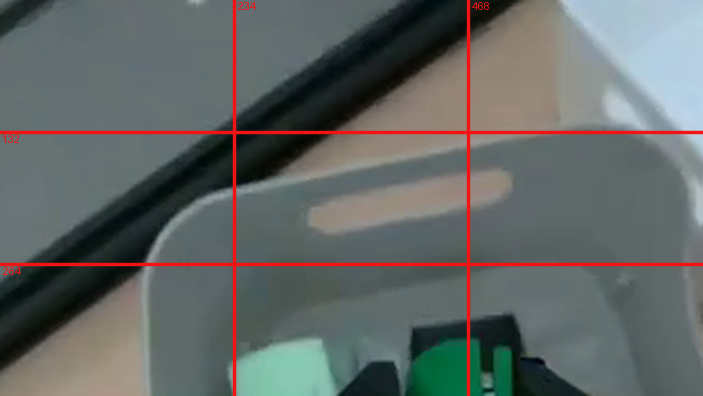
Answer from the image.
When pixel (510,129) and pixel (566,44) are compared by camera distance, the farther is pixel (510,129).
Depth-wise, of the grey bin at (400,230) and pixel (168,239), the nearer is pixel (168,239).
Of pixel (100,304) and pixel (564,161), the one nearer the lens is pixel (564,161).
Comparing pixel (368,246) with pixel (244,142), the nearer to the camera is pixel (368,246).
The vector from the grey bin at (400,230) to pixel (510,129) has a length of 8cm.
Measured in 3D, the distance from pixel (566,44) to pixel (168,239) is 12cm.
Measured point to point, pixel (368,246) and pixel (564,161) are 7cm apart.
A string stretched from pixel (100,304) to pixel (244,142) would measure 8cm.
